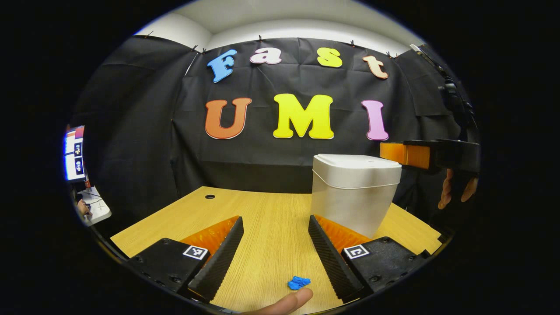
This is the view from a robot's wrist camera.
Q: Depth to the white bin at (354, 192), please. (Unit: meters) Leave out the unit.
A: 0.225
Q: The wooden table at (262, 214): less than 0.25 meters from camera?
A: Nope
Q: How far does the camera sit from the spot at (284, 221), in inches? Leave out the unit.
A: 17.1
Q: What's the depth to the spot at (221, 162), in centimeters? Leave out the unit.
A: 74.0
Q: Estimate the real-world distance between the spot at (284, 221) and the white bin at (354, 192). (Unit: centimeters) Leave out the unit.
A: 29.2
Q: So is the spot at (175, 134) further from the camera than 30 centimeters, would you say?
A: Yep
